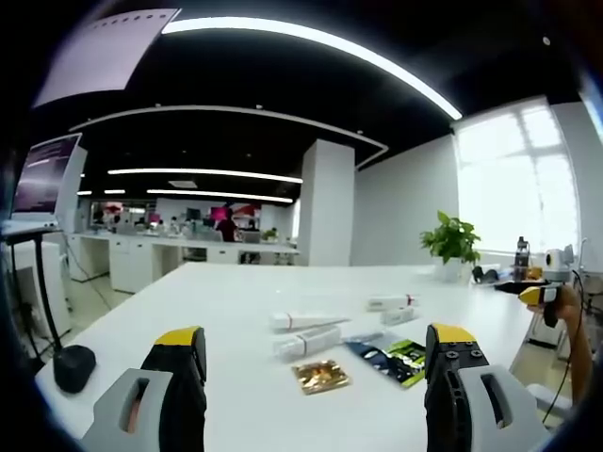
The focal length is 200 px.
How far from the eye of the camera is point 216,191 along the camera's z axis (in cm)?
479.4

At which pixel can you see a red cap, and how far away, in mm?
(410, 299), 469 mm

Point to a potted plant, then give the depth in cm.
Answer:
(450, 240), 86.8 cm

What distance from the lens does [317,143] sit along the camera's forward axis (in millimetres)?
3014

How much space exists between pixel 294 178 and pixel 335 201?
160.5 cm

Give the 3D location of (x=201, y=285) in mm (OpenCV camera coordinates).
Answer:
(-352, 157, 559)

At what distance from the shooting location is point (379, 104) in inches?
81.12

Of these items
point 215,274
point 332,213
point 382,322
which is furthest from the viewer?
point 332,213

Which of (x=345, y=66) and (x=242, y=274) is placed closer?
(x=242, y=274)

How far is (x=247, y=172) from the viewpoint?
4.32 m

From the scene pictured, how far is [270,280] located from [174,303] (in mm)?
416

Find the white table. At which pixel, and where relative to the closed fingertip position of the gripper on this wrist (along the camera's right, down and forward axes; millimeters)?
(217, 302), offset (-234, 116, 321)

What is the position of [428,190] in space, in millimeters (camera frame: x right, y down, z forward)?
(1642, -646, 2399)

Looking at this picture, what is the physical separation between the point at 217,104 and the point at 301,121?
1284 millimetres

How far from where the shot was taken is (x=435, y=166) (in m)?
2.25

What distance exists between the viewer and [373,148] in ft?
10.50

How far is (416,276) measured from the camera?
3.008 ft

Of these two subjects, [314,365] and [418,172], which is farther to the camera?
[418,172]

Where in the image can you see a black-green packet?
(391,360)

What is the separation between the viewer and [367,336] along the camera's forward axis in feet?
1.07

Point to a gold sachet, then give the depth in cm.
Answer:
(320,375), 21.6 cm

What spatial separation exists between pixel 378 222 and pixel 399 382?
3.40m
